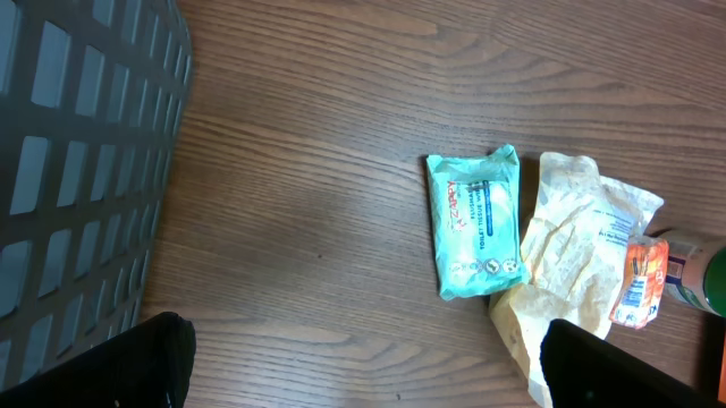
the teal packet at <472, 183> end-to-end length: 11.9 cm
estimated width of the teal packet at <472, 183>: 6.9 cm
range the teal packet at <472, 183> to the orange packet at <636, 306>: 17.6 cm
